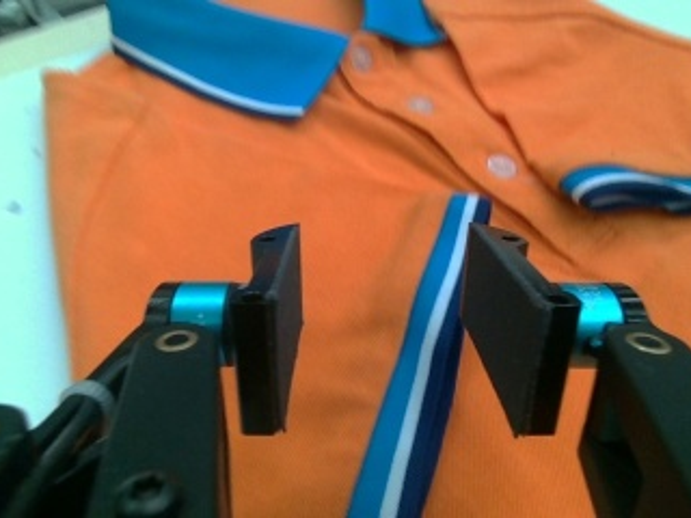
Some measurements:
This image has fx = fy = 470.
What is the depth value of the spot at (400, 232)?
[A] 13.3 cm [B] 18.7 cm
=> B
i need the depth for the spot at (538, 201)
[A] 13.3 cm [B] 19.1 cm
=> B
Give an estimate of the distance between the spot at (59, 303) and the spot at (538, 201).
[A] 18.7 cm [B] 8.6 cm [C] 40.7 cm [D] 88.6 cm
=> A
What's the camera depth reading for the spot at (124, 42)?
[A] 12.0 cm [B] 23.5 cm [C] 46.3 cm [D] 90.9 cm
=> B
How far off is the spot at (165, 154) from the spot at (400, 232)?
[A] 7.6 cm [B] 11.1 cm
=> B
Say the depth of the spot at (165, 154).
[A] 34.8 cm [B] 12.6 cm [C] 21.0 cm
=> C
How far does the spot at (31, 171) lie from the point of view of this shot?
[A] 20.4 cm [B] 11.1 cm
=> A
